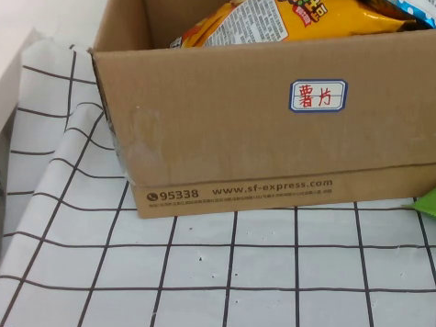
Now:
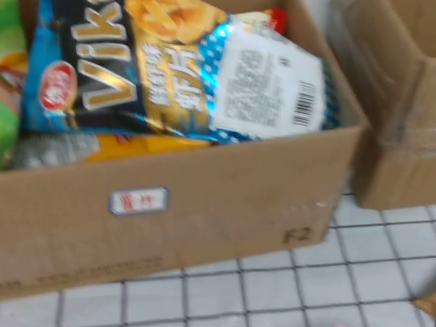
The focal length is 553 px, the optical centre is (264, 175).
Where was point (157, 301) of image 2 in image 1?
[329, 227]
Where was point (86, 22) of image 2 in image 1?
out of view
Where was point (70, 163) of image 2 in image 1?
[256, 43]
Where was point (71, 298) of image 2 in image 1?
[244, 219]
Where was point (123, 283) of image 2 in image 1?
[294, 210]
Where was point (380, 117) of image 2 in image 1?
out of view
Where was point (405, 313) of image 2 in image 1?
out of view
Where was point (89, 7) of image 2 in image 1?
out of view
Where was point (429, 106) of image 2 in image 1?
out of view
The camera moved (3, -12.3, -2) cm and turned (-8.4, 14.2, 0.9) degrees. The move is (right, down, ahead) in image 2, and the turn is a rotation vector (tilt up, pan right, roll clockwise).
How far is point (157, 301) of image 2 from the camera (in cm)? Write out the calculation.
Same point in image 1: (329, 227)
Lens distortion: small
With the camera's turn undone = (329, 227) rotated by (8.4, -14.2, -0.9) degrees = (191, 145)
Shift in y = 145 - 301 = -156 px
Pixels from centre = 145 - 175 = -30 px
Depth = (focal length · move down - pixels from centre · move ahead) / shift = (553 · (-12.3) - (-30) · (-2)) / (-156) = (-6801.9 - 60) / (-156) = -6861.9 / (-156) = 44.0 cm
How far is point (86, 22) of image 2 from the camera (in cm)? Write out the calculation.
Same point in image 1: out of view, so can't triangulate
Depth ≈ 35.2 cm
